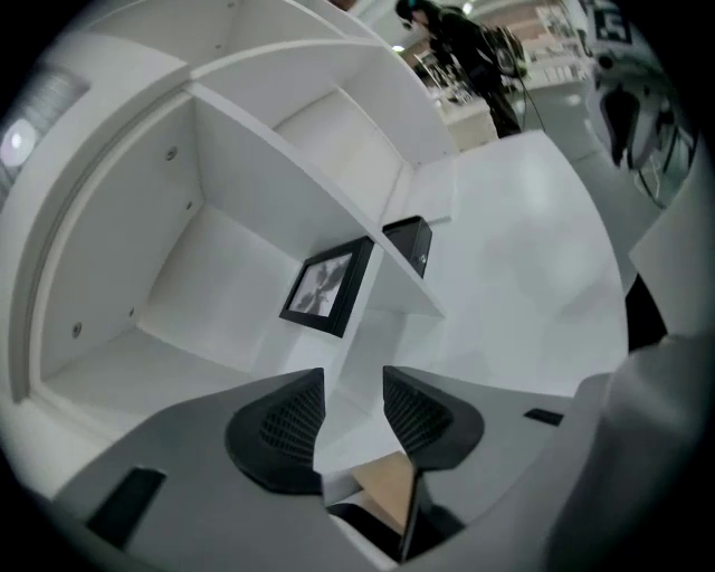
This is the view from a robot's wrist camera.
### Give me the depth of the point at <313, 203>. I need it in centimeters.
The point at <313, 203> sits about 17.9cm away.

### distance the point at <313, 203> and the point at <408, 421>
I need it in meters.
Estimated: 0.214m.

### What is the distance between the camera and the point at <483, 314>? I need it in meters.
0.274m, roughly.

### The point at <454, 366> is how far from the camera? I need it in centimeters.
26.7cm.

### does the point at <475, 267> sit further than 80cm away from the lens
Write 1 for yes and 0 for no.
0

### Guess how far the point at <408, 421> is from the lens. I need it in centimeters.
Estimated at 7.9cm.

